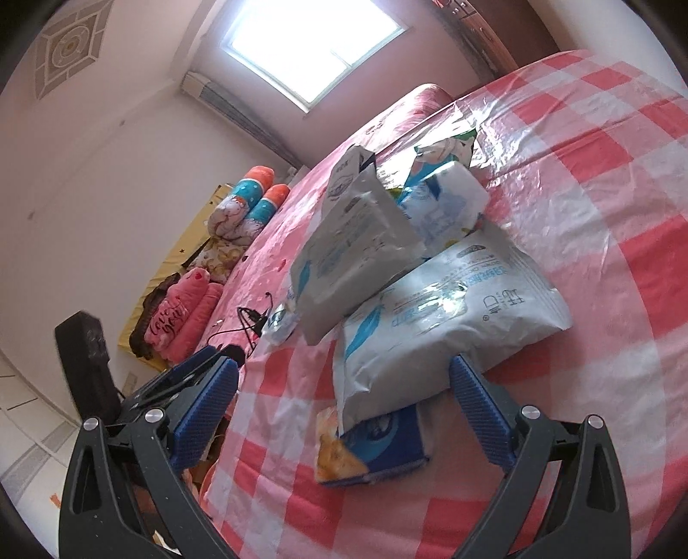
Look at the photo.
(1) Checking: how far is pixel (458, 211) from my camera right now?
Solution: 15.9 cm.
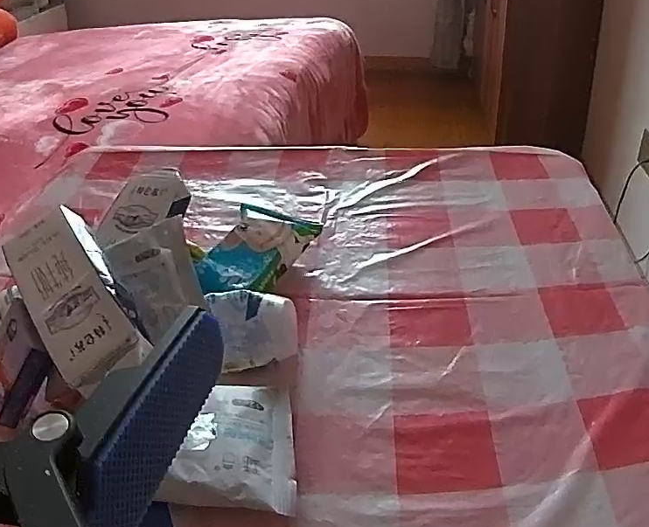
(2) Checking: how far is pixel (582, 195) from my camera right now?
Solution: 48.8 cm.
